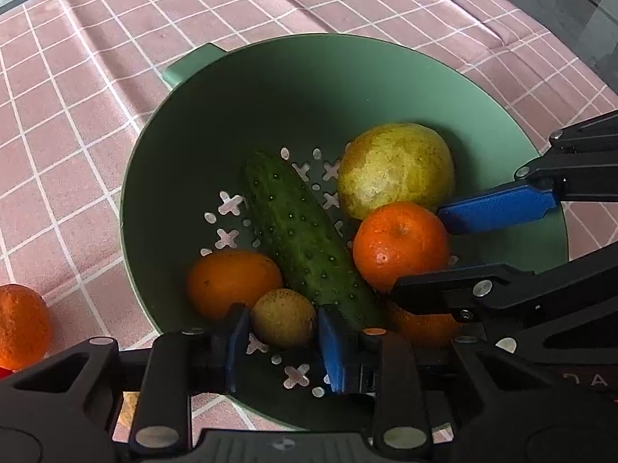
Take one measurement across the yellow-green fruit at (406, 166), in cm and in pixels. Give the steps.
Real size ≈ 6.0 cm
Endpoints: (338, 176), (451, 161)
Size in the image = √((451 − 338)² + (176 − 161)²) = 114 px
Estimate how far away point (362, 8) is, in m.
0.363
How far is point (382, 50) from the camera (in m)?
0.213
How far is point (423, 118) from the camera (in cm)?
22.9
